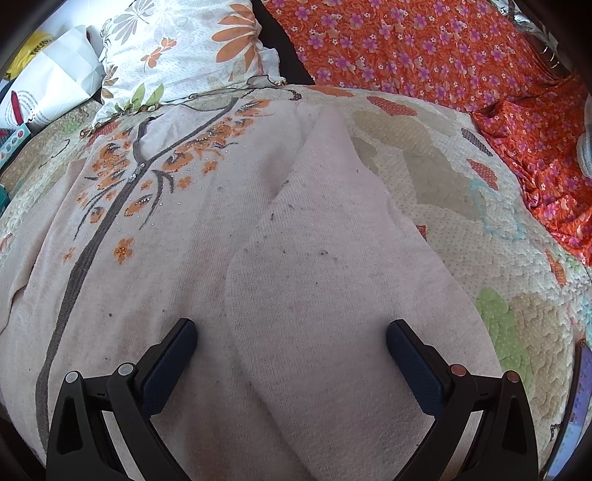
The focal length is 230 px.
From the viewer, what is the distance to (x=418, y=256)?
0.131 m

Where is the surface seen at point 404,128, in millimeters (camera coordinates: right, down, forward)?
(155, -174, 251)

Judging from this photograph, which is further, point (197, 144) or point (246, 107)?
point (246, 107)

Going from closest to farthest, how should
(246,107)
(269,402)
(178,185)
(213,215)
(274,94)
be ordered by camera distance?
1. (269,402)
2. (213,215)
3. (178,185)
4. (246,107)
5. (274,94)

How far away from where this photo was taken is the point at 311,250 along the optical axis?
116 mm

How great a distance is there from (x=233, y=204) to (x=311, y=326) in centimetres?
9.5

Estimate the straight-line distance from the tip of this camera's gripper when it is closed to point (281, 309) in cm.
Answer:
3.1

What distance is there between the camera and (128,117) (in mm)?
309

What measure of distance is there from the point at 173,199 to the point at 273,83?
318mm

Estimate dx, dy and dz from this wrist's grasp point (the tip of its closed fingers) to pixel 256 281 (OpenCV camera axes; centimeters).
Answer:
(-1.8, -2.4, -2.1)

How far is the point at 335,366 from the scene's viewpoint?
0.088m

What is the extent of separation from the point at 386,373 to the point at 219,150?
215 mm

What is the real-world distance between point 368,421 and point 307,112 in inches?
11.55

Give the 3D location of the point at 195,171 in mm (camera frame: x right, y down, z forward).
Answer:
(-83, -71, 173)

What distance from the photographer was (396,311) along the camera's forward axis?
0.107 meters

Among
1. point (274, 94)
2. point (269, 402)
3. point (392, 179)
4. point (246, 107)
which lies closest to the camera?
point (269, 402)

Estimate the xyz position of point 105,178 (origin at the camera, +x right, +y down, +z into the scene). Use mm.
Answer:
(-221, -90, 191)

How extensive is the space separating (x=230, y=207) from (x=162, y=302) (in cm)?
7.5

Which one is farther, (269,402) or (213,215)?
(213,215)

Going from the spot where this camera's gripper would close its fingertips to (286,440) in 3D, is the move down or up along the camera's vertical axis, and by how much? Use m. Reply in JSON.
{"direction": "down", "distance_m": 0.041}

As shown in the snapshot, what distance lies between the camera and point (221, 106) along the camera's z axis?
0.283 m

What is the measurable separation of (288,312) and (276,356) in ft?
0.067

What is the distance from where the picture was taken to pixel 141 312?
10.4 cm

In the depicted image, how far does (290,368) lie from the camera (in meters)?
0.087

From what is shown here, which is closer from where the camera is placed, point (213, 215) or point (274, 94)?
point (213, 215)

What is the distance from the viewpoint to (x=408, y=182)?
19.1cm

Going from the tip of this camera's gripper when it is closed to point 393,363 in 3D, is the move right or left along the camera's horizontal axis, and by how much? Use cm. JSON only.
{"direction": "right", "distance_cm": 4.6}
